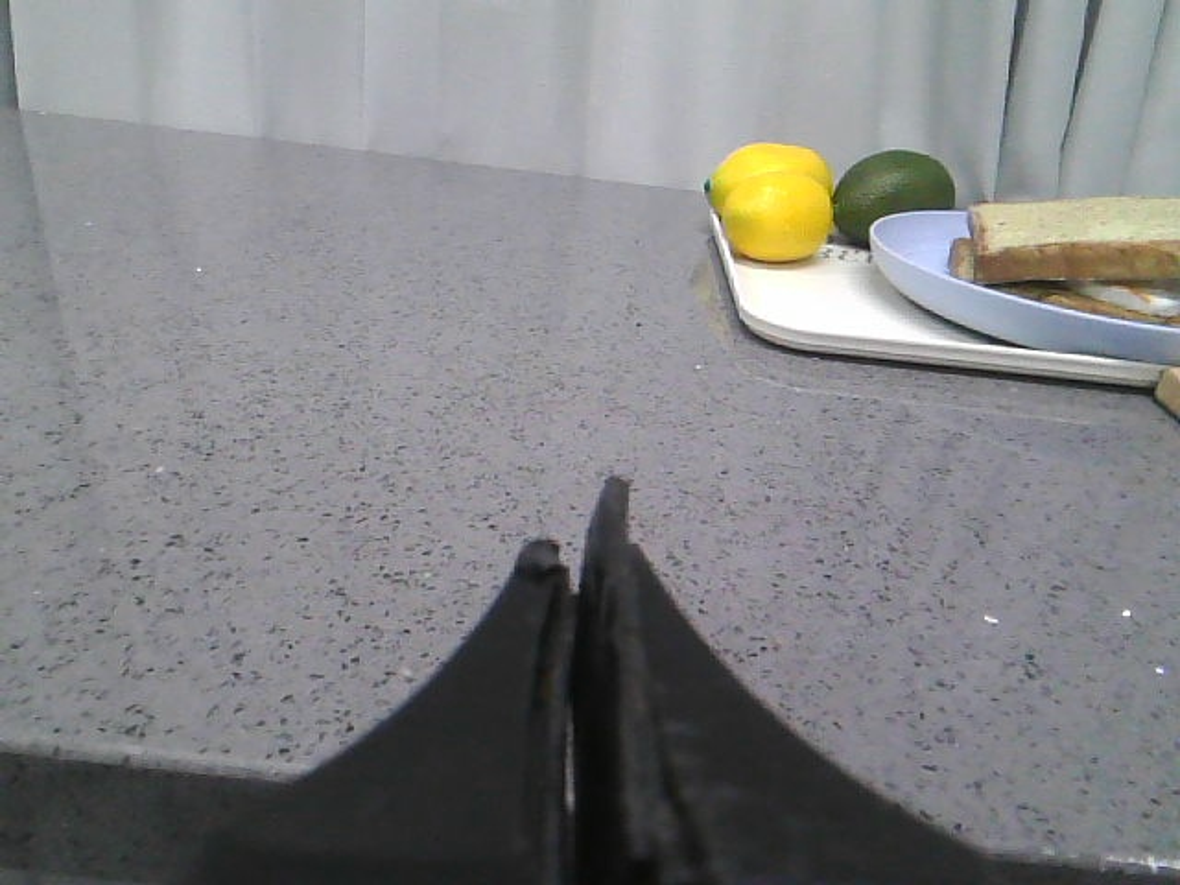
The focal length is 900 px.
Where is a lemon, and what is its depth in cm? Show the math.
Position in the image: (777, 216)
Edge pixels: (721, 216), (832, 216)
Size in the image = 832 − 721 = 111 px
Real size ≈ 6.8 cm
Distance = focal length × real size ÷ size in the image = 900 × 6.8 ÷ 111 = 55.1 cm
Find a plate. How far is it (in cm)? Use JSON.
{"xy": [911, 240], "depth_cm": 58.5}
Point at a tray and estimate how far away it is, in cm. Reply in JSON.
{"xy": [830, 303], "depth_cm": 51.0}
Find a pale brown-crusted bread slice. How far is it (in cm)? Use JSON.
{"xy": [1096, 238], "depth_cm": 46.6}
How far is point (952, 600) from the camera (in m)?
0.266
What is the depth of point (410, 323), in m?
0.423
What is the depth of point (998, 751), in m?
0.213
